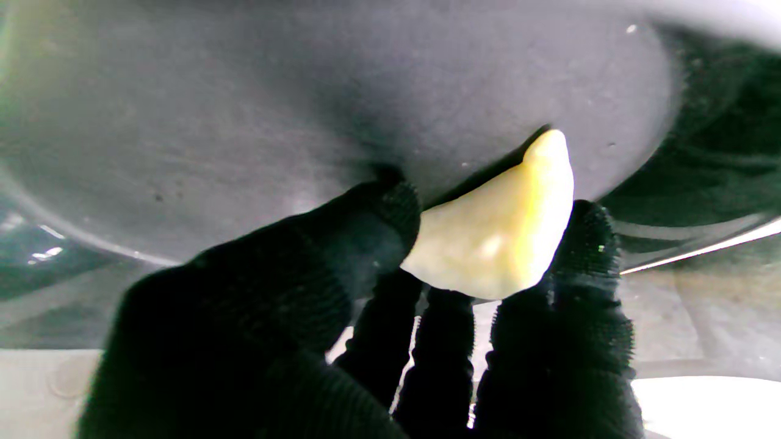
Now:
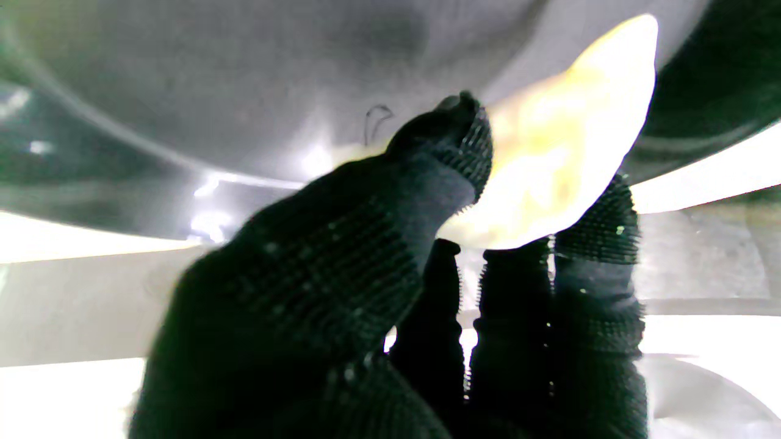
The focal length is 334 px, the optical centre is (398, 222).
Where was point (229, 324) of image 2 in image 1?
on the gripper
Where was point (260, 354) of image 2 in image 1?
on the gripper
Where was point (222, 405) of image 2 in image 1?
on the gripper
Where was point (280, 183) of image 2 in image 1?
hidden
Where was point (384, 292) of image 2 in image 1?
on the gripper
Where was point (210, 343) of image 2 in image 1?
on the gripper
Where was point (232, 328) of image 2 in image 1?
on the gripper
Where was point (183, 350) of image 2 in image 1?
on the gripper
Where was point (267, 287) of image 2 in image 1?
on the gripper
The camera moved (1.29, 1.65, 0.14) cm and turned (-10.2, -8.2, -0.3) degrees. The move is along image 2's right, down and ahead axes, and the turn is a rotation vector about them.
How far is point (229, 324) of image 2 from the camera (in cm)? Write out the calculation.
In image 1: it moves with the camera, so can't triangulate
Depth by eye ≈ 4.7 cm
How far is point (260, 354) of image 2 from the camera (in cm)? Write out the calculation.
In image 1: it moves with the camera, so can't triangulate
Depth by eye ≈ 4.7 cm
